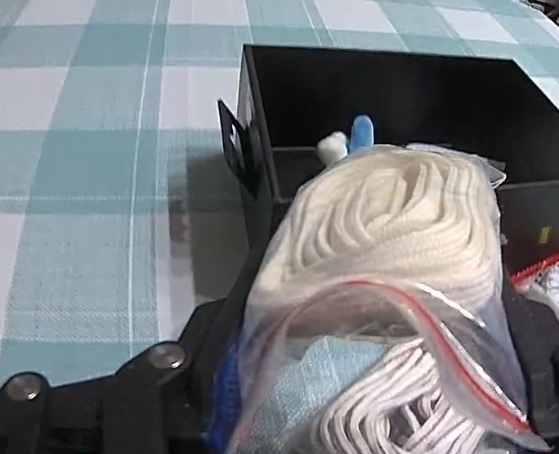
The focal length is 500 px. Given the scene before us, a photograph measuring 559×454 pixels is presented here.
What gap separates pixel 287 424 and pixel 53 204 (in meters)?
0.170

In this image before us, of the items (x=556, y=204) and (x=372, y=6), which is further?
(x=372, y=6)

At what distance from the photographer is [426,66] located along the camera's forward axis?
0.926 feet

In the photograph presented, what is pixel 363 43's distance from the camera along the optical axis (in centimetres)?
43.1

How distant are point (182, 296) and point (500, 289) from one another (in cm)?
16.9

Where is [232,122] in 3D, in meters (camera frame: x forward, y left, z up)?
(0.249, 0.024, 0.052)

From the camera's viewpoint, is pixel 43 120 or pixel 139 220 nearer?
pixel 139 220

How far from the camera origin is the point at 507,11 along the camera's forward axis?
54.8cm

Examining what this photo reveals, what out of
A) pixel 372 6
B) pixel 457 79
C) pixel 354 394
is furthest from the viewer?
pixel 372 6

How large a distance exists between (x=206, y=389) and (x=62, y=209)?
0.211m

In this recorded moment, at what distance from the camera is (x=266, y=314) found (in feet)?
0.316

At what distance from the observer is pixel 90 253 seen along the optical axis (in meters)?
0.246

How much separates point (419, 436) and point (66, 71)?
337mm

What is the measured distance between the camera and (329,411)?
180 mm

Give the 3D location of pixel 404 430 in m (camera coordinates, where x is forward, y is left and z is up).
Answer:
(0.177, -0.043, -0.079)

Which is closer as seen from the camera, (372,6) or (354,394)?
(354,394)

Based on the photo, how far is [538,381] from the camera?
7.5cm

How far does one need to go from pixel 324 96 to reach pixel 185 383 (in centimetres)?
23.2

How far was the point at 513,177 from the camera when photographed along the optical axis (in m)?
0.293

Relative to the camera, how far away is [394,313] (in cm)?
9.1

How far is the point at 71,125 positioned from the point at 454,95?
0.832ft

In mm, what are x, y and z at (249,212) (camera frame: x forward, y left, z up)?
(246, 15, 7)

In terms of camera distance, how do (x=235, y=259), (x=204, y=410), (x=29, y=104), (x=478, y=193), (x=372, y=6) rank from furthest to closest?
(x=372, y=6) > (x=29, y=104) > (x=235, y=259) > (x=478, y=193) > (x=204, y=410)
